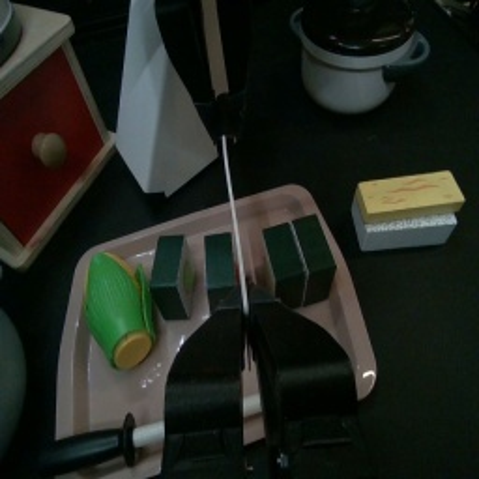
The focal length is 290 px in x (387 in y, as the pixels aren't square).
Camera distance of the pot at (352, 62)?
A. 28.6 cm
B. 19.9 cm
A
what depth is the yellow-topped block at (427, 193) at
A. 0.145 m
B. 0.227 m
B
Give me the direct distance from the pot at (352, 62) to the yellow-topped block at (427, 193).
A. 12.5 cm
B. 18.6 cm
A
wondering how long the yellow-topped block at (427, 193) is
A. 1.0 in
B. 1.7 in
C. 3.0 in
C
